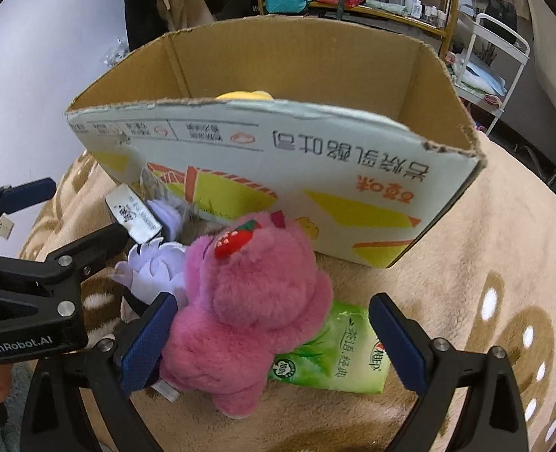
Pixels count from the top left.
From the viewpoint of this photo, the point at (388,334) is 3.4 inches away.
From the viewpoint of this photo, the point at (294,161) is 3.4 inches away.
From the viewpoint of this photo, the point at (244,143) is 3.4 inches away.
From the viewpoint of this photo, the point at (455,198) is 2.9 inches away.
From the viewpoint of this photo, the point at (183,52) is 7.1 inches away.
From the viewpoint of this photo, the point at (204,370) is 3.2 inches away.
